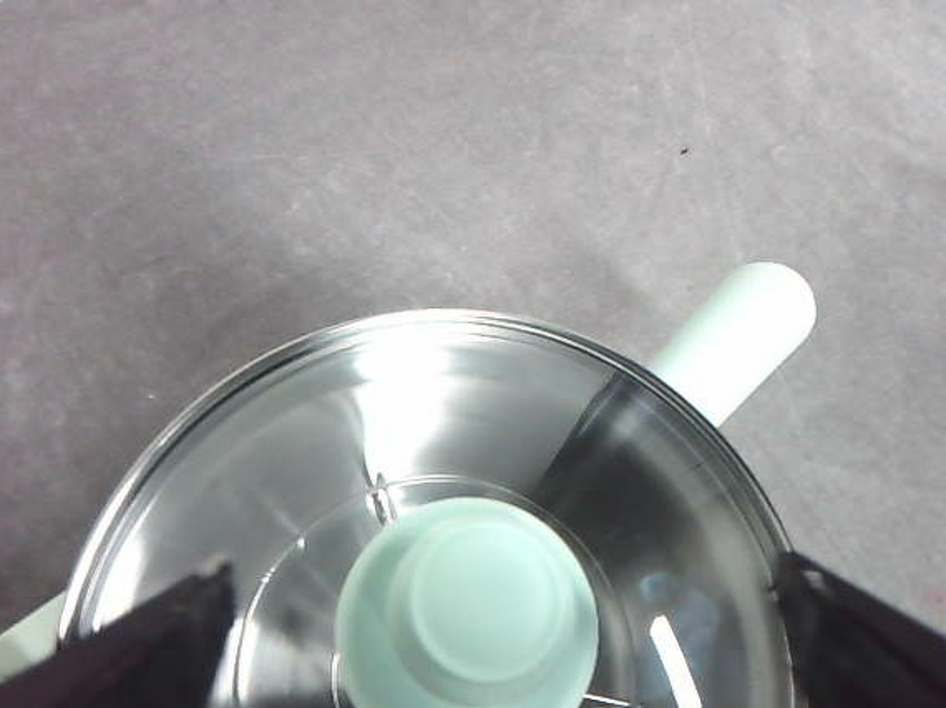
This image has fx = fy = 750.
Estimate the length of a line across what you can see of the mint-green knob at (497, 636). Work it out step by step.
True size ≈ 4.8 cm
Edges: (334, 636), (598, 636)
Size in the image = 598 - 334 = 264 px
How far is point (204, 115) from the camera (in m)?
0.382
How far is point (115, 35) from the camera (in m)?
0.395
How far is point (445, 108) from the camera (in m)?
0.407
